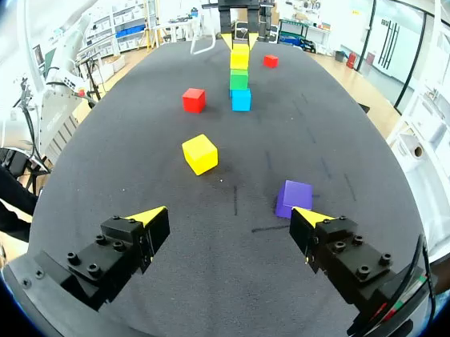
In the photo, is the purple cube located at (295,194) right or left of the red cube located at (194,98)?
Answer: right
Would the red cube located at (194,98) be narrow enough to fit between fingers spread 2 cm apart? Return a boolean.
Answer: false
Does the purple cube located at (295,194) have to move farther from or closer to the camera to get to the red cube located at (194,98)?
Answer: farther
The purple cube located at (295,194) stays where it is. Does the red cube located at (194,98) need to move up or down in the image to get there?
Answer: down
